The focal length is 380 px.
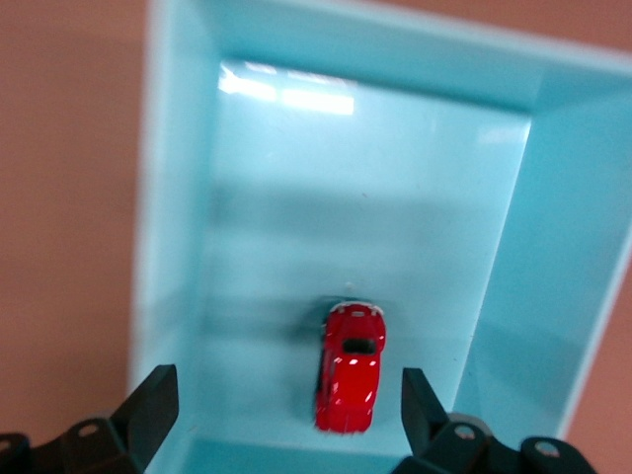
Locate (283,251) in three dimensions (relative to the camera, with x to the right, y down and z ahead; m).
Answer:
(-0.026, 0.010, 0.290)

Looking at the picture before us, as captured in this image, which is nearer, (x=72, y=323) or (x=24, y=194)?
(x=24, y=194)

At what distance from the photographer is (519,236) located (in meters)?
0.277

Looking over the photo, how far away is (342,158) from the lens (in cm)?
27.6

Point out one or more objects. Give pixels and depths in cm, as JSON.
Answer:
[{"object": "toy", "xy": [352, 377], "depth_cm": 25.6}]

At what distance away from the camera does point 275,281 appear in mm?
295

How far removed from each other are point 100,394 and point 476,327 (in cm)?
31.2

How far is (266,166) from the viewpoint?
10.79 inches

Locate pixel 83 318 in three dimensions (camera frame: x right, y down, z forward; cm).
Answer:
(-18.1, 6.1, 29.1)

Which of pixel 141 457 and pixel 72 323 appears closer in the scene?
pixel 141 457

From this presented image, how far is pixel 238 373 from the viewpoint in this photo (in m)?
0.311

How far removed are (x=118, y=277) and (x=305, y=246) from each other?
14.3 cm

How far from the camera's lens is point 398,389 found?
0.324 m

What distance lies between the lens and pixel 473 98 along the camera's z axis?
0.262 meters

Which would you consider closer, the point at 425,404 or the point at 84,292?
the point at 425,404

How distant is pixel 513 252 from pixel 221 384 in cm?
25.1

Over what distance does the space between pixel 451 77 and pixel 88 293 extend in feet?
0.965

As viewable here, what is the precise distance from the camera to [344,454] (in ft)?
1.086
